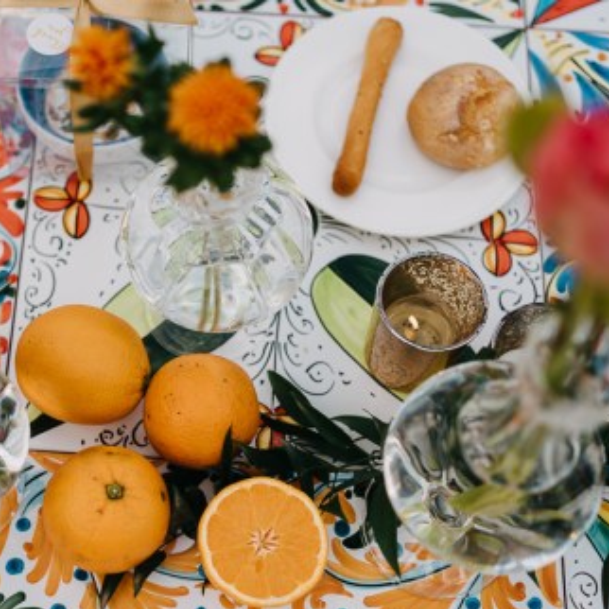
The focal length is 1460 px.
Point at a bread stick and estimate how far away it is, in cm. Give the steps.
Location: (365, 104)
Edges: (343, 195), (390, 19)
Apparent size = sqrt((390 - 343)^2 + (195 - 19)^2) = 182 px
True size ≈ 11.5 cm
Depth = focal length * true size / apparent size = 1460 * 11.5 / 182 = 92.3 cm
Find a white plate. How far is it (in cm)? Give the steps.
Location: (392, 144)
Edges: (299, 38), (477, 220)
Apparent size = sqrt((477 - 299)^2 + (220 - 38)^2) = 255 px
True size ≈ 16.1 cm
Depth = focal length * true size / apparent size = 1460 * 16.1 / 255 = 92.2 cm
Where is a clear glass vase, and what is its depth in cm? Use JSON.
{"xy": [509, 451], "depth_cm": 67.2}
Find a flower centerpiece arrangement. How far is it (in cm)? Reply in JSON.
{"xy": [581, 358], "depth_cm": 59.8}
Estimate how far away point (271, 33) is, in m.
0.988
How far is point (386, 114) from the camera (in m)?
0.939
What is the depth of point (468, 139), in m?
0.896
